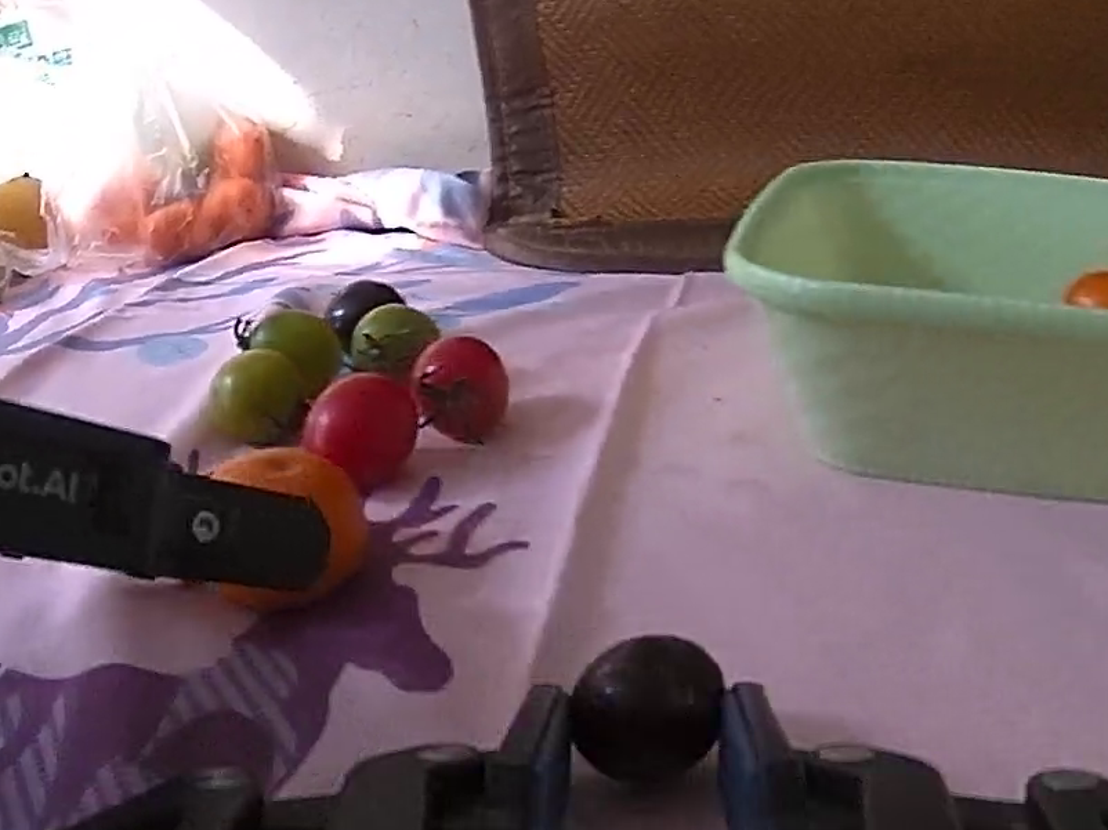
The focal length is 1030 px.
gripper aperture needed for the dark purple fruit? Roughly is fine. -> 2cm
